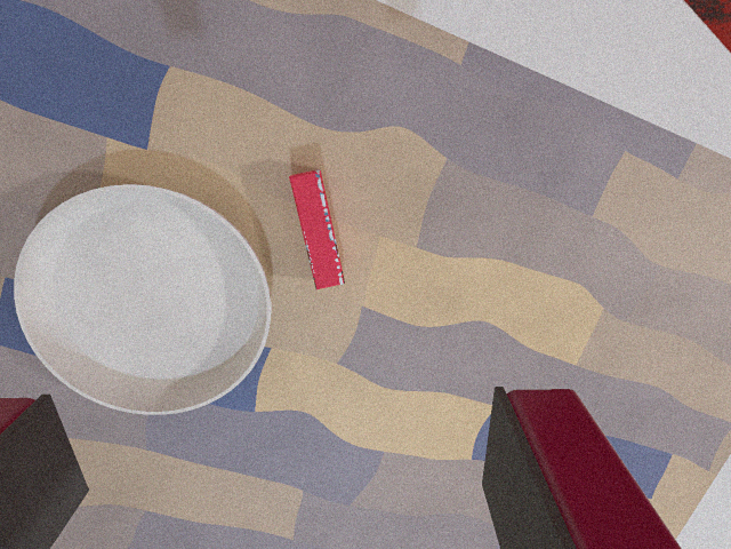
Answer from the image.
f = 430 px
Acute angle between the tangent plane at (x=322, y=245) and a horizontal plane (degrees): 0
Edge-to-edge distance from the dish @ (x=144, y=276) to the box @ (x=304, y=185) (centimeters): 2.1
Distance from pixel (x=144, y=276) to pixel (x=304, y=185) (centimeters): 9.0
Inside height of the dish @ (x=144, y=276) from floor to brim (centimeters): 1.4
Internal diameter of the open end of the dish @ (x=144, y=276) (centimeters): 10.8
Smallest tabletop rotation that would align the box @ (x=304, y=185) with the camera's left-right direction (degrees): 79
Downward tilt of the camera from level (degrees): 73
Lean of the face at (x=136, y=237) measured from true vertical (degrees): 90
